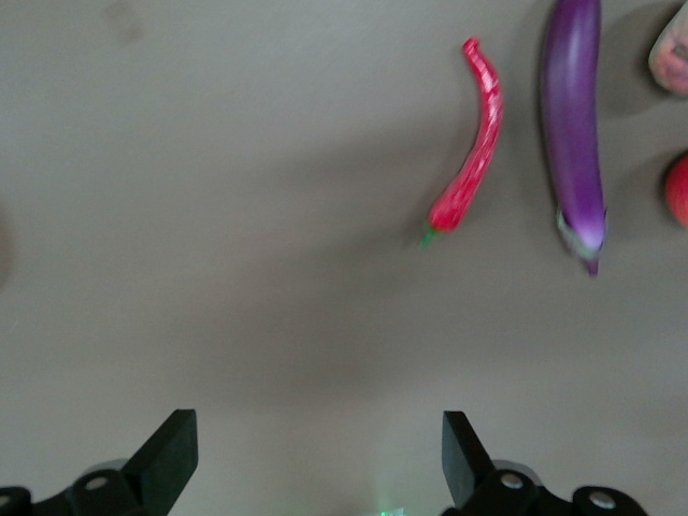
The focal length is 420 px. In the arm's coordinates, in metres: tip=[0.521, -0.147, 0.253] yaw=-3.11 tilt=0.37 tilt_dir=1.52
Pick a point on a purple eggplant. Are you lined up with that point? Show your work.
Purple eggplant: pixel (572, 42)
Spot straight below the gripper: (343, 209)
Gap right in the picture ~ 0.172 m
Gap up in the picture ~ 0.138 m
Picture right, in the arm's axes = (cos(yaw), sin(yaw)) = (cos(-3.11), sin(-3.11)) = (-1.000, -0.032)
Picture up, in the arm's axes = (-sin(yaw), cos(yaw)) = (0.032, -1.000)
Move = gap right * picture right + gap up * picture up = 0.172 * (-1.000, -0.032) + 0.138 * (0.032, -1.000) = (-0.168, -0.144) m
Goal = tip + move = (0.521, -0.147) + (-0.168, -0.144) = (0.353, -0.291) m
Length of the move = sqrt((-0.168)**2 + (-0.144)**2) = 0.221 m
Lined up (within 0.02 m)? 0.221 >= 0.02, so no
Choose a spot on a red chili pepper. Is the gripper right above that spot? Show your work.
Red chili pepper: pixel (447, 212)
Spot straight below the gripper: (343, 209)
Gap right in the picture ~ 0.094 m
Gap up in the picture ~ 0.003 m
Picture right, in the arm's axes = (cos(yaw), sin(yaw)) = (cos(-3.11), sin(-3.11)) = (-1.000, -0.032)
Picture up, in the arm's axes = (-sin(yaw), cos(yaw)) = (0.032, -1.000)
Move = gap right * picture right + gap up * picture up = 0.094 * (-1.000, -0.032) + 0.003 * (0.032, -1.000) = (-0.094, -0.006) m
Goal = tip + move = (0.521, -0.147) + (-0.094, -0.006) = (0.427, -0.153) m
Length of the move = sqrt((-0.094)**2 + (-0.006)**2) = 0.094 m
Lined up (within 0.02 m)? 0.094 >= 0.02, so no
